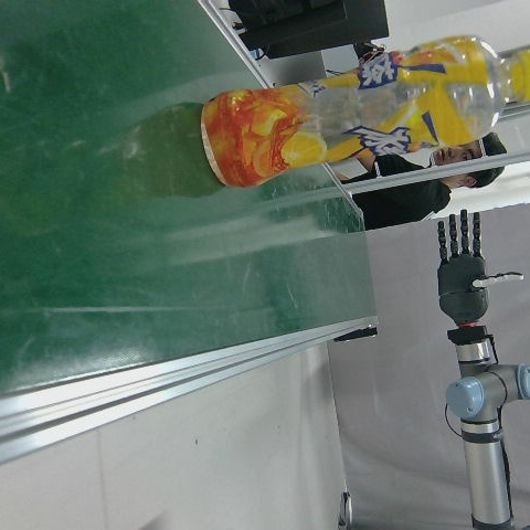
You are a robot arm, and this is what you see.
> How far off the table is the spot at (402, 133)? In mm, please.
123
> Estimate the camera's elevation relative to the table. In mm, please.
118
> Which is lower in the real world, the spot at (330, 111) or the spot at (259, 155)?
spot at (259, 155)
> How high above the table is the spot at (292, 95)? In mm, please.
56
